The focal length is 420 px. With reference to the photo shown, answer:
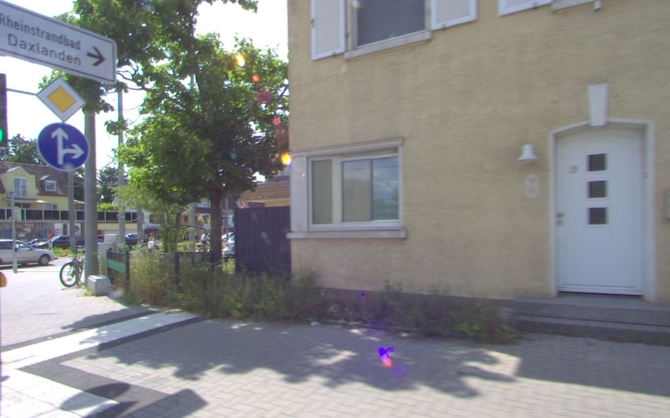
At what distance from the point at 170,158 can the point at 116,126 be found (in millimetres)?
1628

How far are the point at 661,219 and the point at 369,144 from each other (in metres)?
4.02

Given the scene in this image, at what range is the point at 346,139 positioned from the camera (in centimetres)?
726

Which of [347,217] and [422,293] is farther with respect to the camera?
[347,217]

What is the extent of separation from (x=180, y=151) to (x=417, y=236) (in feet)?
17.9

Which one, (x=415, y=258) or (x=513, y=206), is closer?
(x=513, y=206)

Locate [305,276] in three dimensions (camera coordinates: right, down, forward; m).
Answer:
(-0.53, 1.15, 7.53)

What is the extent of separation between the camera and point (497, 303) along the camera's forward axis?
19.7 ft

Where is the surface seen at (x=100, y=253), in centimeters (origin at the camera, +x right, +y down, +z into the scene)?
(-739, 134, 1318)

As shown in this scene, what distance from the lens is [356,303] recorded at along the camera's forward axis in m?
6.81

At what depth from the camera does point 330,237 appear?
732cm

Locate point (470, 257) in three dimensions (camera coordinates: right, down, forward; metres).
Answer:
(2.00, 0.70, 6.25)

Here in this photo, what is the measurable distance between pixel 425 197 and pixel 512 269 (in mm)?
1611

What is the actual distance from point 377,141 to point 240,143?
4.81m

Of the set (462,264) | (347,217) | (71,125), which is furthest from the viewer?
(347,217)

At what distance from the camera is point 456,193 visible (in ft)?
21.0

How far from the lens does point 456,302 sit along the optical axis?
6156mm

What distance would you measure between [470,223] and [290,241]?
136 inches

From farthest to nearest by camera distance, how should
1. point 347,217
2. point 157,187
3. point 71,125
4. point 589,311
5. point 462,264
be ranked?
1. point 157,187
2. point 347,217
3. point 462,264
4. point 71,125
5. point 589,311

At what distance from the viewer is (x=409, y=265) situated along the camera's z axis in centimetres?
669

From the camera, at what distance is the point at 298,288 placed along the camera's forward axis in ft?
21.4

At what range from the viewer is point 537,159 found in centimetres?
571

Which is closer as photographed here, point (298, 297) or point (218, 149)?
point (298, 297)
